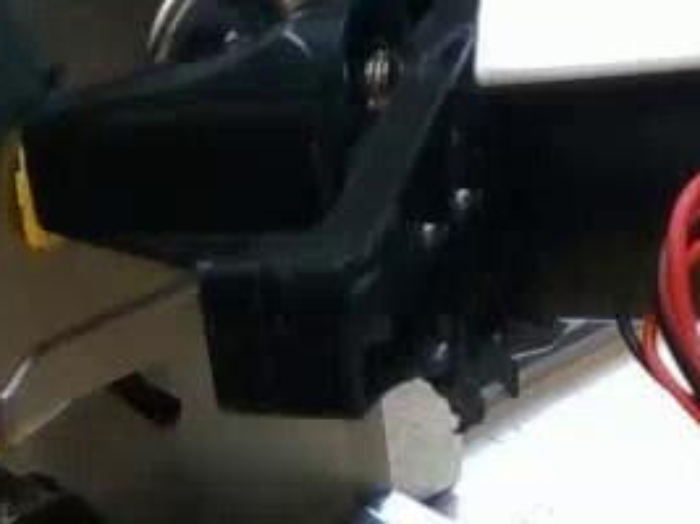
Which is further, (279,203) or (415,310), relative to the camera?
(279,203)

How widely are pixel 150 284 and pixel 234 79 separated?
0.074 metres

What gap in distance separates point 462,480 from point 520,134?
44.5 cm

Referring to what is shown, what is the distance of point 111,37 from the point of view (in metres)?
0.300

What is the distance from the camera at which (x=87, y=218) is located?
0.284 meters

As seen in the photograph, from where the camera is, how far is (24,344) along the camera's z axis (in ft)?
1.005

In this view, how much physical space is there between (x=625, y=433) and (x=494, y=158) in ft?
1.574

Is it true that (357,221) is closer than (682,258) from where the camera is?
Yes

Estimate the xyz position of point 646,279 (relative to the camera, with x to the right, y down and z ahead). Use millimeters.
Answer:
(46, 3, 256)

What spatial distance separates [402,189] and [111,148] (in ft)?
0.224

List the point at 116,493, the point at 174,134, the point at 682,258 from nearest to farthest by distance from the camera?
the point at 682,258
the point at 174,134
the point at 116,493

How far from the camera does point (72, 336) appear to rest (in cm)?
31.4

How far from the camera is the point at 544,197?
256 millimetres

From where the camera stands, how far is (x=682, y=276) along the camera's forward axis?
24.4 cm

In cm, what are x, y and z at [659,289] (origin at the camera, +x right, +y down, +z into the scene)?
(4.7, 0.5, 24.8)

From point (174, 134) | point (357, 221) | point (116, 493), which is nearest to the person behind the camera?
point (357, 221)

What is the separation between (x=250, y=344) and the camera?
22.2 centimetres

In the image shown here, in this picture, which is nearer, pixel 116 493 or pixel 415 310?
pixel 415 310

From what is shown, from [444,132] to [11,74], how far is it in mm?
86

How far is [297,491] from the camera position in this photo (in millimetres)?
545

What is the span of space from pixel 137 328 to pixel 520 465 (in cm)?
39.2

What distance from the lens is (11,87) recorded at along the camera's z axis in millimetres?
286

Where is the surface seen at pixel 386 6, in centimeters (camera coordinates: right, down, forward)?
(0.6, -4.3, 28.1)
